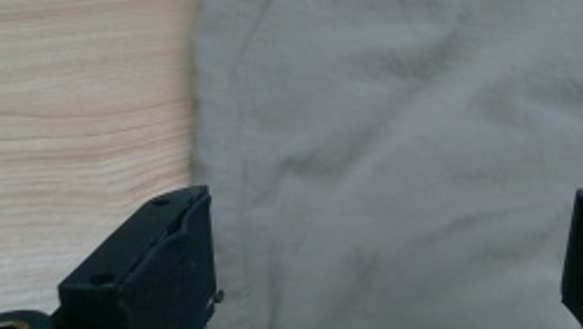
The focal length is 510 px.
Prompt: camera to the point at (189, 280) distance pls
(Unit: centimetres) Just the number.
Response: 8.5

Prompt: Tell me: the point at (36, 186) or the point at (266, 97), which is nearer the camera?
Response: point at (36, 186)

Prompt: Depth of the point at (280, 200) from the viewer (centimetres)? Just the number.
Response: 15.7

